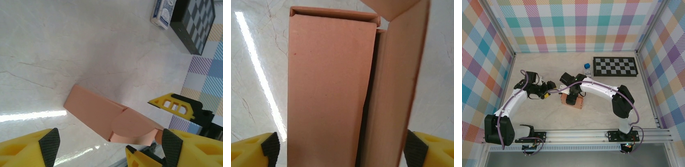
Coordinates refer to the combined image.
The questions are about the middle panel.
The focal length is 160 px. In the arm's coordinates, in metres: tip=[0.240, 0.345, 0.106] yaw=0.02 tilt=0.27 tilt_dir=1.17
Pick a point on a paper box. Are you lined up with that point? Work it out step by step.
Paper box: pixel (328, 96)
Spot straight below the gripper: (341, 140)
Gap right in the image ≈ -0.006 m
Gap up in the image ≈ 0.030 m
Image right, in the arm's axes = (cos(yaw), sin(yaw)) = (cos(0.02), sin(0.02)) = (1.000, 0.020)
Image up, in the arm's axes = (-sin(yaw), cos(yaw)) = (-0.020, 1.000)
Move = gap right × image right + gap up × image up = -0.006 × (1.000, 0.020) + 0.030 × (-0.020, 1.000) = (-0.007, 0.030) m
Target = tip + move = (0.240, 0.345) + (-0.007, 0.030) = (0.233, 0.375) m
Length of the move = √((-0.007)² + 0.030²) = 0.031 m
Lined up (within 0.02 m)? 0.031 ≥ 0.02, so no
